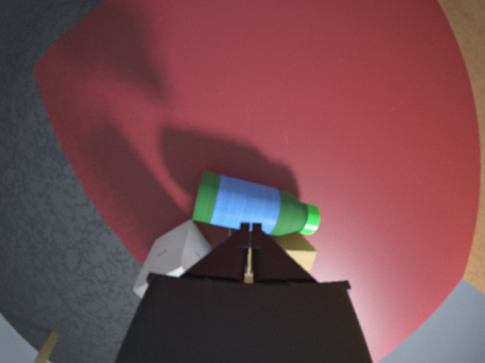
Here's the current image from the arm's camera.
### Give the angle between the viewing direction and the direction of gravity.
about 14 deg

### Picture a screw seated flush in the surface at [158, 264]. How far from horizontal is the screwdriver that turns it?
about 0 deg

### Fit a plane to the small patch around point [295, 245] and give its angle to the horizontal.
about 89 deg

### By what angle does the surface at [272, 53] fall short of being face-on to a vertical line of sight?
about 0 deg

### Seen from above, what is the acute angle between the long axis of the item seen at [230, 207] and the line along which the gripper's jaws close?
about 14 deg

